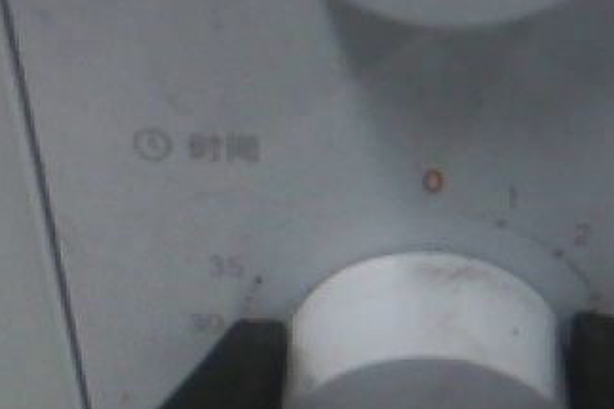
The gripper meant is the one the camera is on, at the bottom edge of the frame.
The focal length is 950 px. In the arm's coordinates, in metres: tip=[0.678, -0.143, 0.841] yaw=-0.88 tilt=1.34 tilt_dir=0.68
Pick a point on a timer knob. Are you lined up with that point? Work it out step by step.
Timer knob: at (422, 349)
Going straight down, the gripper lands at: (423, 387)
Error right in the picture ≈ -0.002 m
Error up in the picture ≈ -0.010 m, ignoring height (the point only appears above the landing spot because of the viewpoint)
Picture right, in the arm's axes = (cos(yaw), sin(yaw)) = (cos(-0.88), sin(-0.88)) = (0.637, -0.771)
Picture up, in the arm's axes = (-sin(yaw), cos(yaw)) = (0.771, 0.637)
Move = error right · picture right + error up · picture up = -0.002 · (0.637, -0.771) + (-0.010) · (0.771, 0.637) = (-0.009, -0.005) m
Goal = tip + move = (0.678, -0.143) + (-0.009, -0.005) = (0.669, -0.148) m
Distance to move = √((-0.009)² + (-0.005)²) = 0.010 m
Lined up (within 0.02 m)? 0.010 < 0.02, so yes
